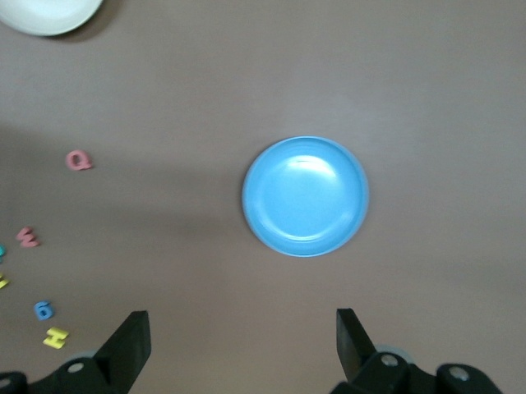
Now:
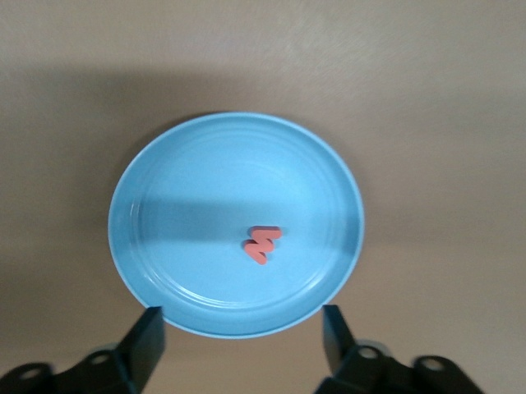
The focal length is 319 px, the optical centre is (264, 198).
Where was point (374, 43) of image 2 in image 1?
[374, 114]
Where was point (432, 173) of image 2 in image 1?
[404, 178]
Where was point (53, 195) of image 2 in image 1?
[218, 168]
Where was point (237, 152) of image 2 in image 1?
[308, 155]
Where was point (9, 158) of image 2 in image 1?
[205, 149]
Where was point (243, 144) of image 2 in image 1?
[312, 152]
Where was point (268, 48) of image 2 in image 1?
[327, 112]
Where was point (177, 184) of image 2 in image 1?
[278, 168]
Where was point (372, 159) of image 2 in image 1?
[373, 168]
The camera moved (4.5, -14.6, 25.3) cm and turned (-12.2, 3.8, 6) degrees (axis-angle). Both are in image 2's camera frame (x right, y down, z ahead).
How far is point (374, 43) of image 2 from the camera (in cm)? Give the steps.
In image 1: (374, 114)
Lens distortion: small
Without the rotation = (374, 114) rotated by (12.2, -3.8, -6) degrees = (346, 27)
Shift in x = 346 - 374 = -28 px
Pixels from centre = 346 - 264 = 82 px
Depth = (focal length * move right - pixels from centre * move ahead) / shift = (319 * 4.5 - 82 * 25.3) / (-28) = (1435.5 - 2074.6) / (-28) = -639.1 / (-28) = 22.8 cm
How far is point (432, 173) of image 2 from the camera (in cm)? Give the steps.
In image 1: (404, 178)
Lens distortion: small
Without the rotation = (404, 178) rotated by (12.2, -3.8, -6) degrees = (378, 95)
Shift in y = 95 - 173 = -78 px
Pixels from centre = 95 - 198 = -103 px
Depth = (focal length * move down - pixels from centre * move ahead) / shift = (319 * (-14.6) - (-103) * 25.3) / (-78) = (-4657.4 - (-2605.9)) / (-78) = -2051.5 / (-78) = 26.3 cm
